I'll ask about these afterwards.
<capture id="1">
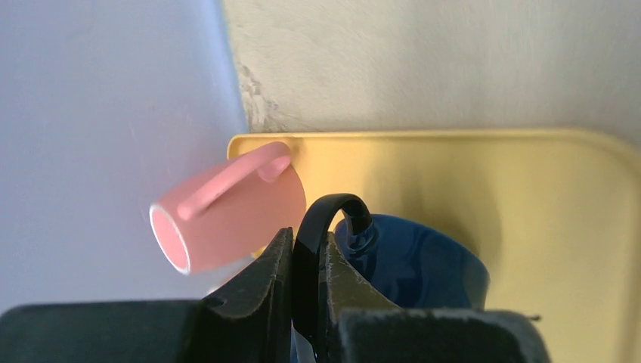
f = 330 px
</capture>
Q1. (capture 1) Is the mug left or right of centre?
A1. Left

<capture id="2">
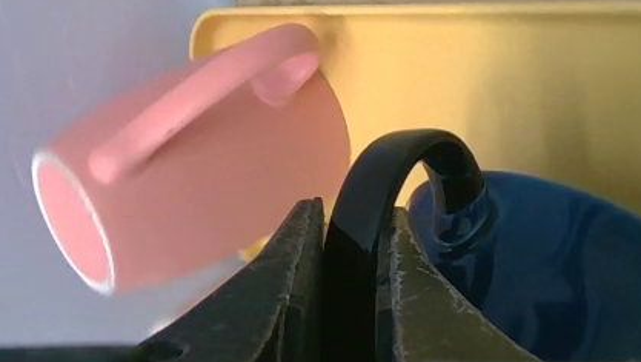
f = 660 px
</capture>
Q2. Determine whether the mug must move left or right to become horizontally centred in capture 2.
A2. Right

